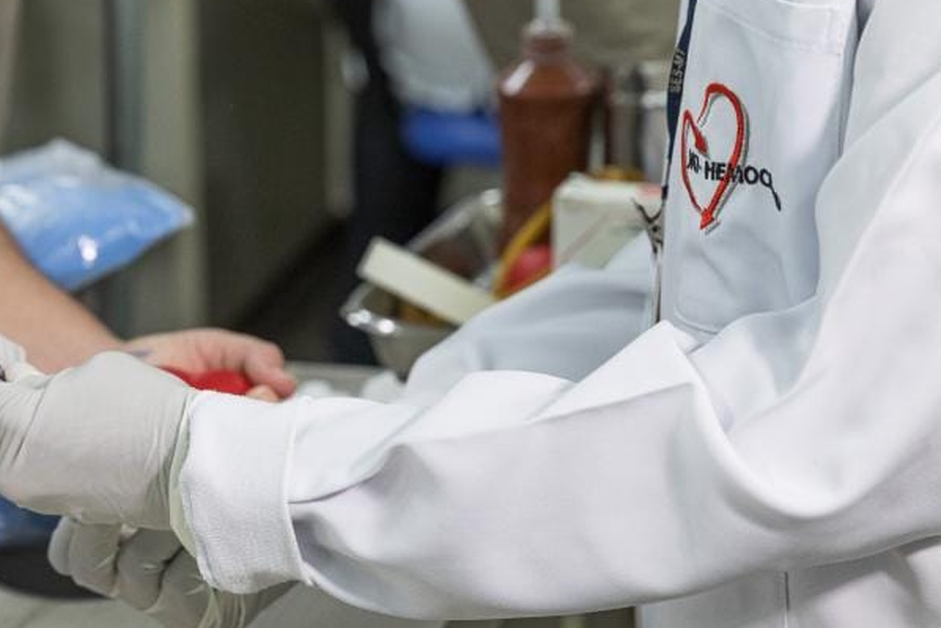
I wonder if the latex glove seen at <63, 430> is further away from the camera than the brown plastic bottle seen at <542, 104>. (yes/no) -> no
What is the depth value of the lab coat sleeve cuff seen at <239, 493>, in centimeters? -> 134.2 cm
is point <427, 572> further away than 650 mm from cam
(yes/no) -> yes
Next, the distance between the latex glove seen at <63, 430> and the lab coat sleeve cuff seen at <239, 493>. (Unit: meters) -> 0.091 m
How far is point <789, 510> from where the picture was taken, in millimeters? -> 1264 mm
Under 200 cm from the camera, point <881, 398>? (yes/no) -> yes
